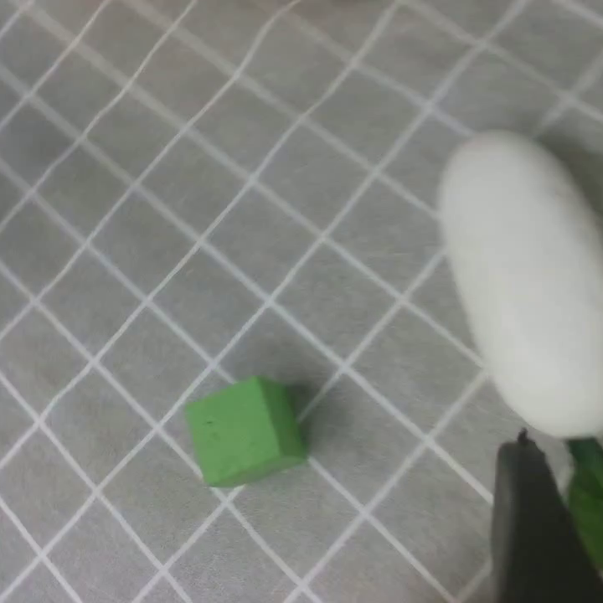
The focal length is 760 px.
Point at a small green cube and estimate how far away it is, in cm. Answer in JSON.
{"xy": [241, 420], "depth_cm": 30.7}
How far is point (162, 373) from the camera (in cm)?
36.5
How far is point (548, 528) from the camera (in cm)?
8.9
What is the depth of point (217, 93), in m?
0.405
